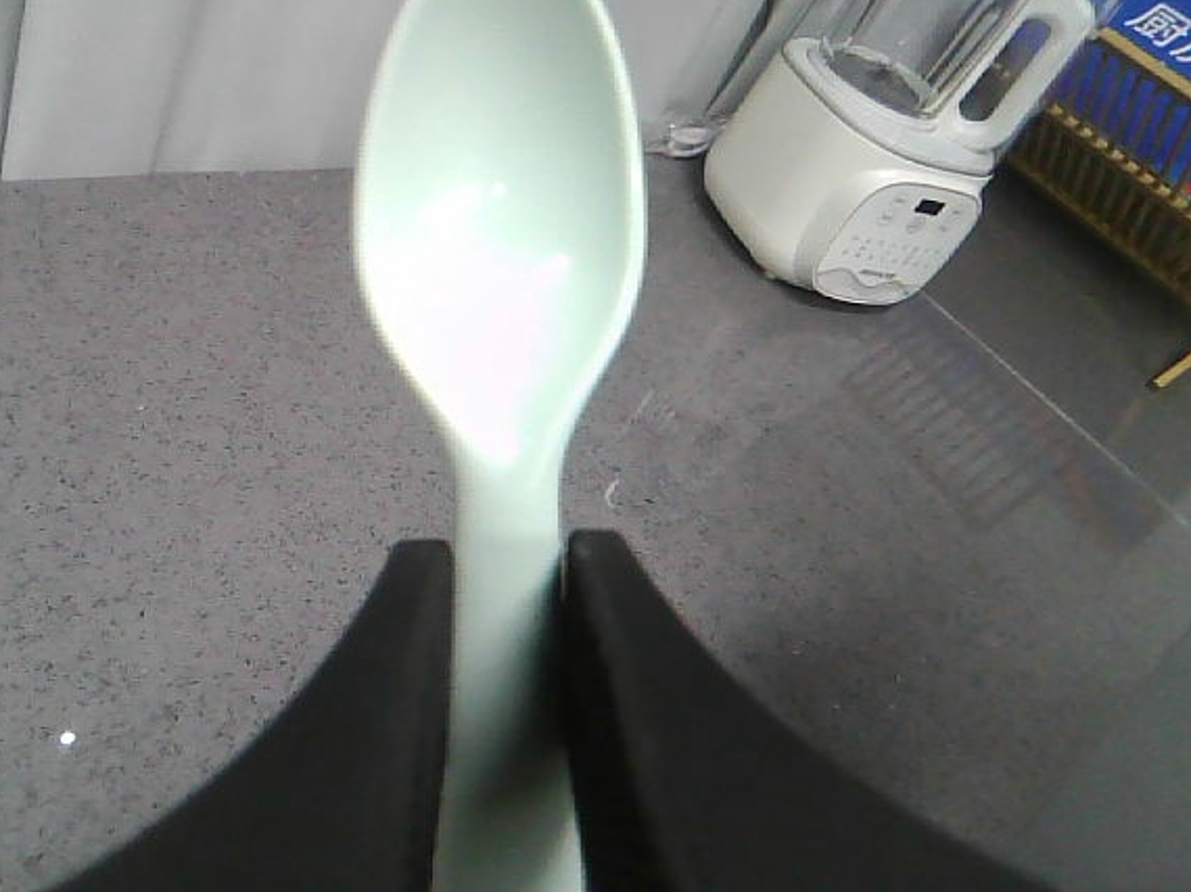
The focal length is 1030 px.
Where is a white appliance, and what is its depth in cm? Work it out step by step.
Pixel: (855, 155)
Endpoints: (807, 14), (1004, 148)
Apparent size = sqrt((1004 - 807)^2 + (148 - 14)^2) = 238 px
True size ≈ 20.9 cm
Depth = focal length * true size / apparent size = 1030 * 20.9 / 238 = 90.4 cm
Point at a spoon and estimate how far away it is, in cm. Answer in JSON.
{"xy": [498, 191], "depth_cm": 15.7}
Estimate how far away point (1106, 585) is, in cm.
82.0
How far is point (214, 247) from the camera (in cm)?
69.4
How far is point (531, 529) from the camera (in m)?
0.12
